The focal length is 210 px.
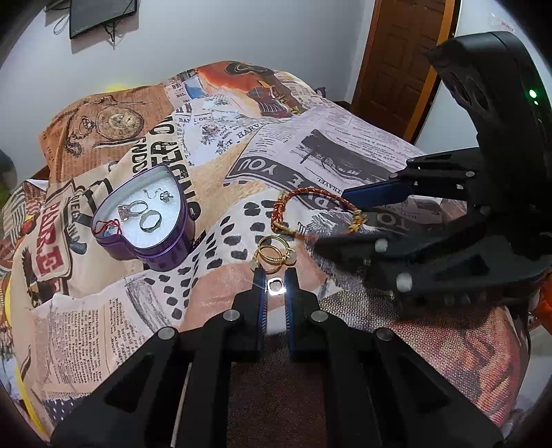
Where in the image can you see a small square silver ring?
(276,286)

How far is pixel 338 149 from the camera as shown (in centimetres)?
24.3

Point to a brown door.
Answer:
[403, 62]

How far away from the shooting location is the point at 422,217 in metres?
0.15

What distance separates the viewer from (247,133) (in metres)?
0.24

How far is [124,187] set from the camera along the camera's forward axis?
0.17 meters

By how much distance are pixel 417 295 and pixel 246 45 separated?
5.086 ft

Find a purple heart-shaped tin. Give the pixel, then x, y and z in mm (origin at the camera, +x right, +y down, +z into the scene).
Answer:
[162, 251], at (-85, 22, 140)

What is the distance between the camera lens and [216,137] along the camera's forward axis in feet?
0.85

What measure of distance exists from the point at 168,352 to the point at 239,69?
699 millimetres

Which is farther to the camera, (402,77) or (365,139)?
(402,77)

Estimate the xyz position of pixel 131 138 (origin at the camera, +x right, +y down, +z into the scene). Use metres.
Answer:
(-0.320, -0.185, 0.360)

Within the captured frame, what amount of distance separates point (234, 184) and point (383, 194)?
12.1cm

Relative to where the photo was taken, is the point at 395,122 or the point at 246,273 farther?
the point at 395,122

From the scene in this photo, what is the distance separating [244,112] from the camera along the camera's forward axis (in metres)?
0.35

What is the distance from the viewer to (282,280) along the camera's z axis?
115 mm

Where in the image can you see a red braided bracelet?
(312, 215)

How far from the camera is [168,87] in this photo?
0.52 m

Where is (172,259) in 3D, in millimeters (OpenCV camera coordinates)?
(-83, 30, 152)

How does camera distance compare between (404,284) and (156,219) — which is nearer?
(404,284)

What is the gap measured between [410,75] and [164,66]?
1791mm
